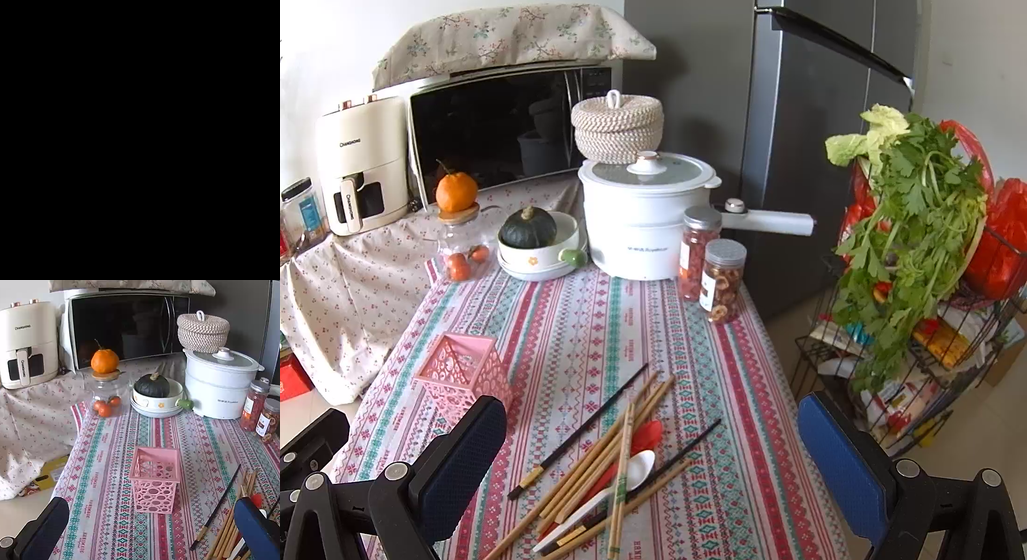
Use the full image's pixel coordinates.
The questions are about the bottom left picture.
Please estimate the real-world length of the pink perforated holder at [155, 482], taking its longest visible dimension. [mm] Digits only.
118
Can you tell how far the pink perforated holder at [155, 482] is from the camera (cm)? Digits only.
30.6
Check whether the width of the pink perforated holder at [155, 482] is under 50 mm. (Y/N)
N
